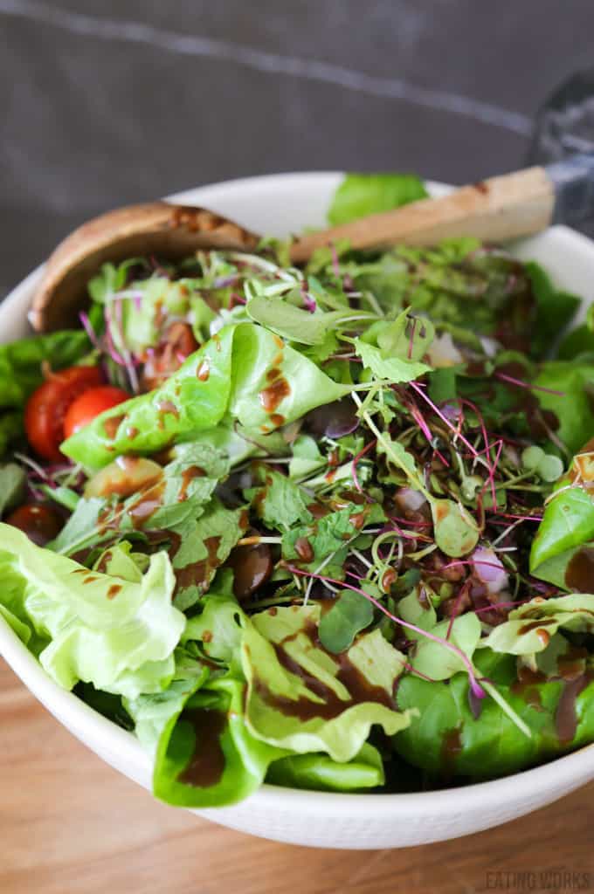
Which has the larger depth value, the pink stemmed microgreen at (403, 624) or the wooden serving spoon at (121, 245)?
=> The wooden serving spoon
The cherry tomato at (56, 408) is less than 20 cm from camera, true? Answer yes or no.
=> No
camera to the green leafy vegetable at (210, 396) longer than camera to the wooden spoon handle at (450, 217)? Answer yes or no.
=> No
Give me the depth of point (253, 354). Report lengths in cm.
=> Approx. 38.2 cm
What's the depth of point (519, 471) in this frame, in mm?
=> Approx. 407 mm
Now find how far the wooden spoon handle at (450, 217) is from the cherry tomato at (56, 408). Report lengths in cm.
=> Approx. 14.9 cm
